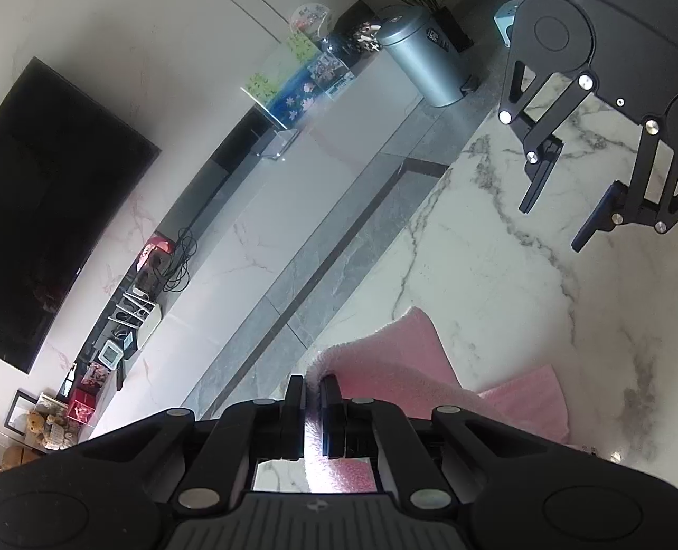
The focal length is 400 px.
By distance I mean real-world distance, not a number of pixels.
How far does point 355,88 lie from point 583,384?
1.436 metres

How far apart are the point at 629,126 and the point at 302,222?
128.2cm

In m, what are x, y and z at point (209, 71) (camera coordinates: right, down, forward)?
(-0.515, -0.839, 1.387)

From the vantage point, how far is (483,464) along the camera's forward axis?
0.217 ft

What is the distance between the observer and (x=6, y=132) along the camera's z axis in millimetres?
979

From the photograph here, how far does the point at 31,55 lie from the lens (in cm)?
98.4

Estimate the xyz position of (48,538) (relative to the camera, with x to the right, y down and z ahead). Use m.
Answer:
(-0.043, 0.040, 0.036)

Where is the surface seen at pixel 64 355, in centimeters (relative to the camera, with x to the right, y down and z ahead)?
(-128.0, 37.0, 148.1)

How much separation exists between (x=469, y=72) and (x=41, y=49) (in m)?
1.715

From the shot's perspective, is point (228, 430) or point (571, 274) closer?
point (228, 430)

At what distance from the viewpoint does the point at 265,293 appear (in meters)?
1.599

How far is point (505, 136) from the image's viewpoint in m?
0.568

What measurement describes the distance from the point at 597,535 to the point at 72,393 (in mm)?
2110

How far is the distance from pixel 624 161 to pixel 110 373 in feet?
6.472

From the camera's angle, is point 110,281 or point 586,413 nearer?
point 586,413

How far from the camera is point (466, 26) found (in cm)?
170.2

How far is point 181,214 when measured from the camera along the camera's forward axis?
159.4 centimetres

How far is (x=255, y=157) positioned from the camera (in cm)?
166.8

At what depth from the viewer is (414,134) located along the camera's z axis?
4.940 ft

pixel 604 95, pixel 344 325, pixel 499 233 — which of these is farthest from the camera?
pixel 344 325

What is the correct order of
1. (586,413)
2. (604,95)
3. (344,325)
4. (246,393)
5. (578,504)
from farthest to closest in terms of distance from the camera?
(246,393) > (344,325) > (586,413) > (604,95) > (578,504)

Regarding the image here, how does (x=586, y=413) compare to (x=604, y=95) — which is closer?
(x=604, y=95)

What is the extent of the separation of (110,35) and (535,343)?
1671mm
